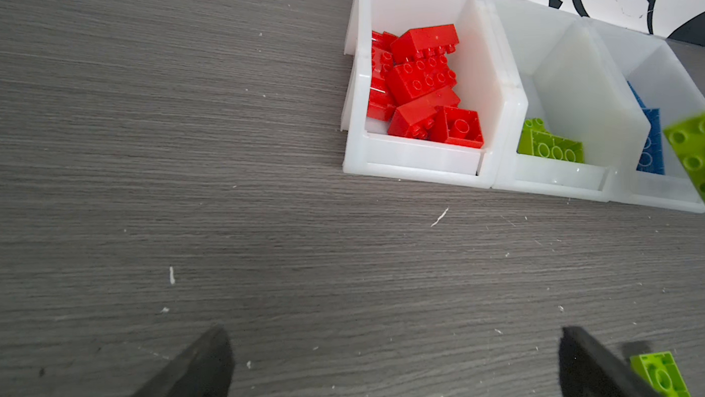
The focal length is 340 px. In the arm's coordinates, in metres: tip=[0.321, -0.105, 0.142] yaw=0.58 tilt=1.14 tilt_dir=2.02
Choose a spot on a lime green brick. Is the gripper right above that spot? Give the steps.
Lime green brick: pixel (538, 142)
Spot straight below the gripper: (325, 394)
Gap right in the picture ~ 0.173 m
Gap up in the picture ~ 0.182 m
Picture right, in the arm's axes = (cos(yaw), sin(yaw)) = (cos(0.58), sin(0.58)) = (0.836, 0.548)
Picture up, in the arm's axes = (-sin(yaw), cos(yaw)) = (-0.548, 0.836)
Move = gap right * picture right + gap up * picture up = 0.173 * (0.836, 0.548) + 0.182 * (-0.548, 0.836) = (0.045, 0.247) m
New position = tip + move = (0.321, -0.105) + (0.045, 0.247) = (0.366, 0.142) m
Distance to move = sqrt(0.045**2 + 0.247**2) = 0.251 m
Lined up (within 0.02 m)? 0.251 >= 0.02, so no
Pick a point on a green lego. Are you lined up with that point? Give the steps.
Green lego: pixel (656, 367)
Spot straight below the gripper: (325, 394)
Gap right in the picture ~ 0.239 m
Gap up in the picture ~ 0.017 m
Picture right, in the arm's axes = (cos(yaw), sin(yaw)) = (cos(0.58), sin(0.58)) = (0.836, 0.548)
Picture up, in the arm's axes = (-sin(yaw), cos(yaw)) = (-0.548, 0.836)
Move = gap right * picture right + gap up * picture up = 0.239 * (0.836, 0.548) + 0.017 * (-0.548, 0.836) = (0.190, 0.145) m
New position = tip + move = (0.321, -0.105) + (0.190, 0.145) = (0.511, 0.040) m
Distance to move = sqrt(0.190**2 + 0.145**2) = 0.239 m
Lined up (within 0.02 m)? 0.239 >= 0.02, so no
